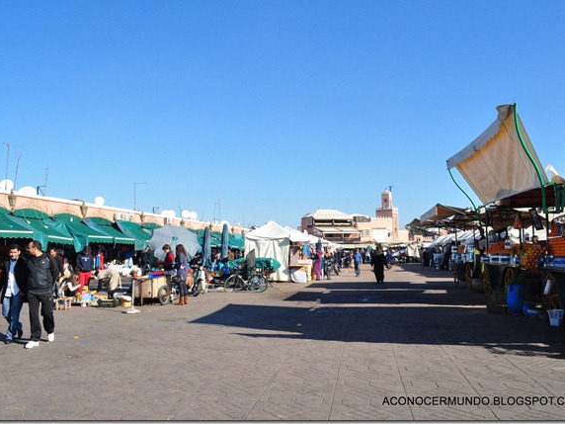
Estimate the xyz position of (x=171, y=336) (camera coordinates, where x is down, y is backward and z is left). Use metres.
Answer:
(2.17, -9.80, 1.94)

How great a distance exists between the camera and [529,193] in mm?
12314

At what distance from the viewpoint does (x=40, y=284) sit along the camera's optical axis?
8.82 m

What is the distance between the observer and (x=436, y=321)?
11.6m

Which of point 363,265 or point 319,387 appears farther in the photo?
point 363,265

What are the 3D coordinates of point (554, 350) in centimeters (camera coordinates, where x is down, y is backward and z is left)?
(196, -796, -385)

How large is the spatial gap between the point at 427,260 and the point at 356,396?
47633 millimetres

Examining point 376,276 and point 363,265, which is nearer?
point 376,276

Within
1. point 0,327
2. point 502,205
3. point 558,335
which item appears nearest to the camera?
point 558,335

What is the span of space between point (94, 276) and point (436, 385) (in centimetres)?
1620

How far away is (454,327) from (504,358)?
3.14m

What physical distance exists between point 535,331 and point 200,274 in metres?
12.0

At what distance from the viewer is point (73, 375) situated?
678cm

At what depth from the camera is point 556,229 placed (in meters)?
11.5

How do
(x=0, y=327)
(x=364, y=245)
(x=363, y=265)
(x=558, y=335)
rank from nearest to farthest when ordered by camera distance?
(x=558, y=335)
(x=0, y=327)
(x=363, y=265)
(x=364, y=245)

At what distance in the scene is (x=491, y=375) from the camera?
21.5ft

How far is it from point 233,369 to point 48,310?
3.61 m

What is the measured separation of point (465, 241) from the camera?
33332 millimetres

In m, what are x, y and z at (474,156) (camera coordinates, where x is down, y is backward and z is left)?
(-1.35, -13.75, -4.70)

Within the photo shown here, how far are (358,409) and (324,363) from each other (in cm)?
221

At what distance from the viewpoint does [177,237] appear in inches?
815

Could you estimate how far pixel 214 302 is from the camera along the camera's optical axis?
16121 mm

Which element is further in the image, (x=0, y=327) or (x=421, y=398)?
(x=0, y=327)
